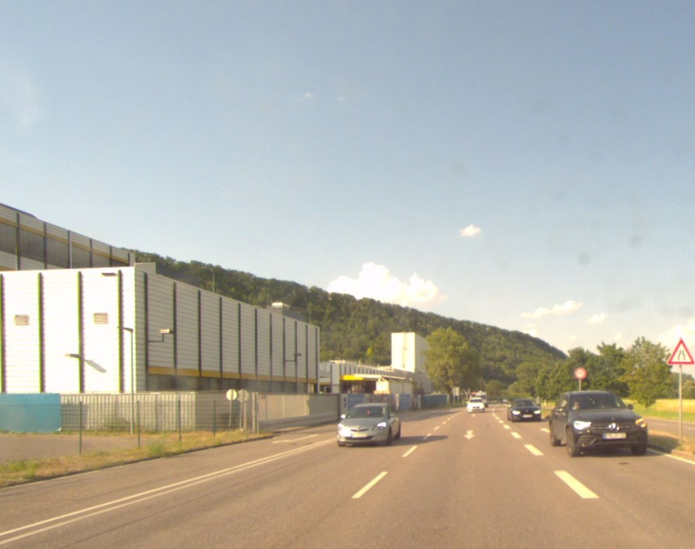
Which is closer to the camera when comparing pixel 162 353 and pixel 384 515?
pixel 384 515

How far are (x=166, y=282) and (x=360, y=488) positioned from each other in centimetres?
2915

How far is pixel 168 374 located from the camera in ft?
115

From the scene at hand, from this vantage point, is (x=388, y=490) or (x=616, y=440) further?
(x=616, y=440)

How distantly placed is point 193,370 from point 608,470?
104ft

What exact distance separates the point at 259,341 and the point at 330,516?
129 ft

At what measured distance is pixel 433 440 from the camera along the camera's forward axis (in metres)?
19.4

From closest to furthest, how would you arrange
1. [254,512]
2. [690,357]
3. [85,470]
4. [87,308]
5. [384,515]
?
[384,515], [254,512], [690,357], [85,470], [87,308]

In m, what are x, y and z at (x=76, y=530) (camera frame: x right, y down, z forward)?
(-3.66, 3.53, 7.55)

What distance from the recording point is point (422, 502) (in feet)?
25.0

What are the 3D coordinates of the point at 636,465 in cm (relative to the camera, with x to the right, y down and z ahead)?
(641, 410, 1006)

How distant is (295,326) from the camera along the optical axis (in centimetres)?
5233

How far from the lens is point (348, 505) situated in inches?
311

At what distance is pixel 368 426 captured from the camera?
55.6ft

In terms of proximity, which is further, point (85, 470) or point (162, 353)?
point (162, 353)

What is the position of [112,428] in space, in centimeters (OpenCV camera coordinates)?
(-1112, 766, 2748)

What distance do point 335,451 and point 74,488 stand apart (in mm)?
7417

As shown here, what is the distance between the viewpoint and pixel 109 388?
3303cm

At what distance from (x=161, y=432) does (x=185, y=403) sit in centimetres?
204

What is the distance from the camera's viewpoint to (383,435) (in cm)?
1671

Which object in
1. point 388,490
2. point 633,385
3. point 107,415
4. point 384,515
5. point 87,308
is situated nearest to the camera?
point 384,515

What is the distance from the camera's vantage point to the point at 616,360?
6851 cm

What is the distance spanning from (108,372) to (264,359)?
47.6 feet
